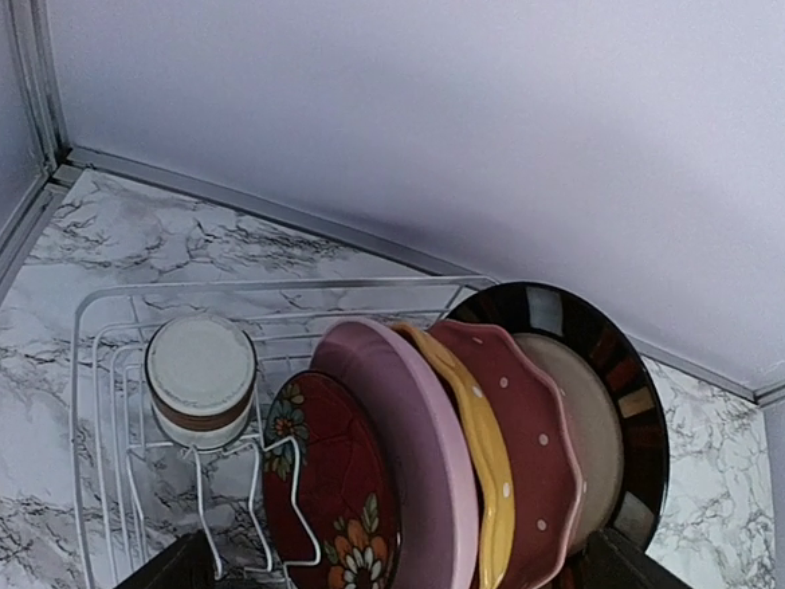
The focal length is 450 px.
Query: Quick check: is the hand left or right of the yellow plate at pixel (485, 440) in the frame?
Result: Left.
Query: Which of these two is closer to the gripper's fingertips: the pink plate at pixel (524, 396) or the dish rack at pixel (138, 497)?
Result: The pink plate.
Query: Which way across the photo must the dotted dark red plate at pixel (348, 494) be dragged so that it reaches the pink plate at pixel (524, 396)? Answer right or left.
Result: Right.
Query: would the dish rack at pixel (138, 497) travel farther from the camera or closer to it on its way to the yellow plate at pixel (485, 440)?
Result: Closer.
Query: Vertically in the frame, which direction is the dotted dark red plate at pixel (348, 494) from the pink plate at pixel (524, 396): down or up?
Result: Down.
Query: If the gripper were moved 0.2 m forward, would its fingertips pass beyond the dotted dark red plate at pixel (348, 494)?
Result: Yes.
